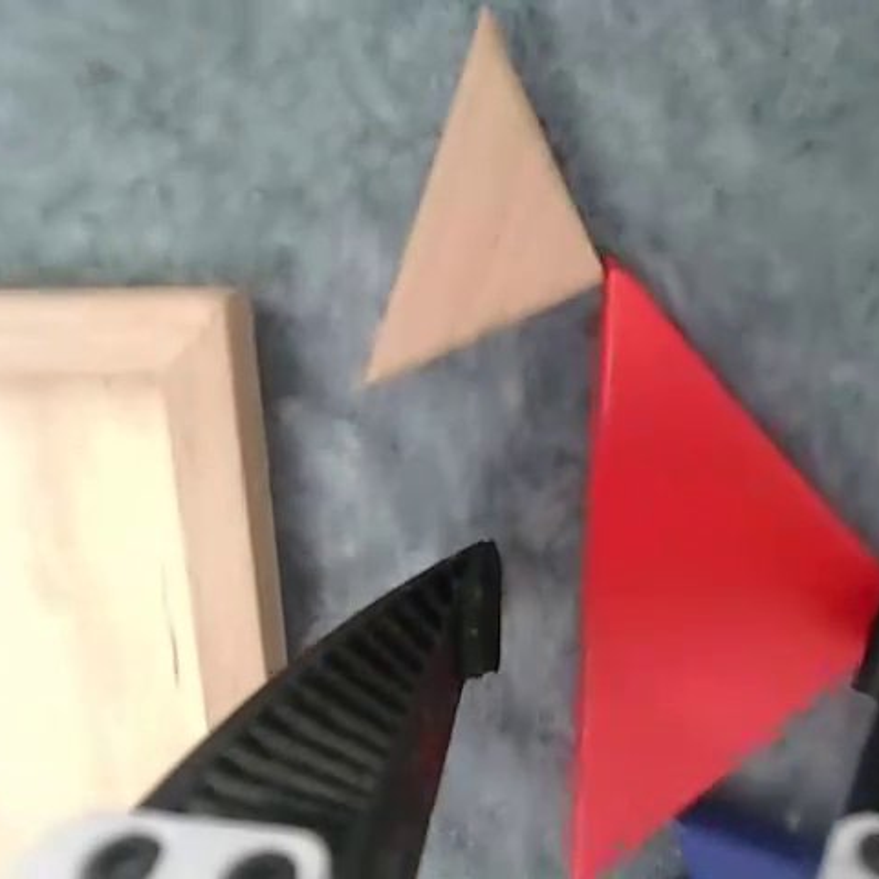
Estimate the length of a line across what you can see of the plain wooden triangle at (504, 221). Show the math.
Actual span ≈ 2.4 cm
Opposite edges: (424, 196), (596, 251)
Span in the image = sqrt((596 - 424)^2 + (251 - 196)^2) = 181 px
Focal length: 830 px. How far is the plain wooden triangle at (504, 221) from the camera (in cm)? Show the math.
Distance from the camera = focal length * actual span / span in the image = 830 * 2.4 / 181 = 11.0 cm
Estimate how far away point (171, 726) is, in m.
0.13
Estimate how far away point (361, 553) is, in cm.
12.6
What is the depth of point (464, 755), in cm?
13.5
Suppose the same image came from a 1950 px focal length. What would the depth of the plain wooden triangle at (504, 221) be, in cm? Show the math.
Distance from the camera = focal length * actual span / span in the image = 1950 * 2.4 / 181 = 25.9 cm
